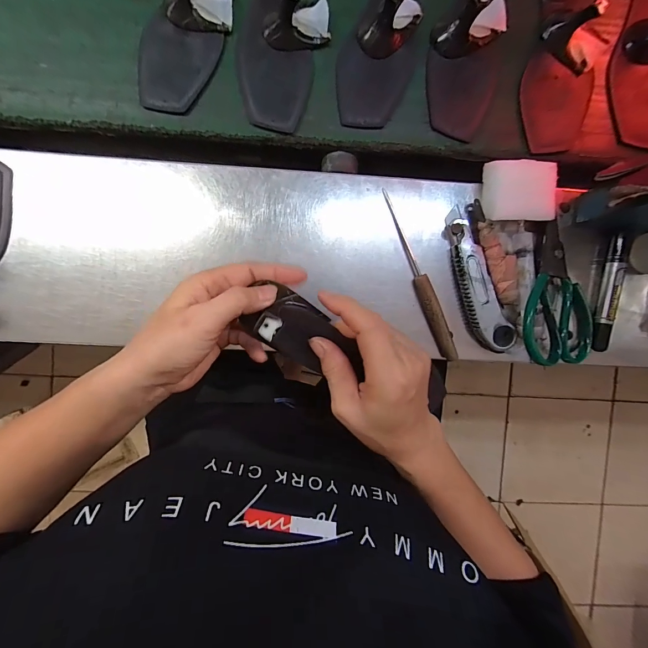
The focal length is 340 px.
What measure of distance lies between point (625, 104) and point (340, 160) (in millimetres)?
352

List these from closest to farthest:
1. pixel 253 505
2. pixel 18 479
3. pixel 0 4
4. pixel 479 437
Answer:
1. pixel 253 505
2. pixel 18 479
3. pixel 0 4
4. pixel 479 437

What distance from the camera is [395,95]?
0.383m

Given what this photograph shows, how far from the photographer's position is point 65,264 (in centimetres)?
35.8

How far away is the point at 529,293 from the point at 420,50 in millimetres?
297

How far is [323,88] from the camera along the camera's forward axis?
1.237 feet

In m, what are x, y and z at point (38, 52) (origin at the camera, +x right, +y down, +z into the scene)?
(-0.303, -0.288, 0.360)

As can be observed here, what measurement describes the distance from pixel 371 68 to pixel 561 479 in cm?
161.7

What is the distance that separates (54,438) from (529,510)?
63.65 inches

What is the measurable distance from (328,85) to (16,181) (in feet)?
1.129

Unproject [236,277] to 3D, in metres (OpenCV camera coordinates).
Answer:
(-0.068, -0.036, 0.260)

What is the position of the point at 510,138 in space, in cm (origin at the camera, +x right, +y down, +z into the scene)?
(21.5, -21.4, 38.9)

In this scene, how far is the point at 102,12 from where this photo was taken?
0.360 metres

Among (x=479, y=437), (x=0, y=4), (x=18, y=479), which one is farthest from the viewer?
(x=479, y=437)

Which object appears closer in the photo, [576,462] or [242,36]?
[242,36]

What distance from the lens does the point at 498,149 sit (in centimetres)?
38.9

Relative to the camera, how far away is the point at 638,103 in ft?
1.313

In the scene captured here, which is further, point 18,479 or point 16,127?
point 16,127

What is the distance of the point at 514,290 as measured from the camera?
1.195 ft

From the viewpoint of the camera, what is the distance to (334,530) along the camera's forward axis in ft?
0.660

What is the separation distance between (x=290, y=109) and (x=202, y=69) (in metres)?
0.102

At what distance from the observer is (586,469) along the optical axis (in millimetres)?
1302
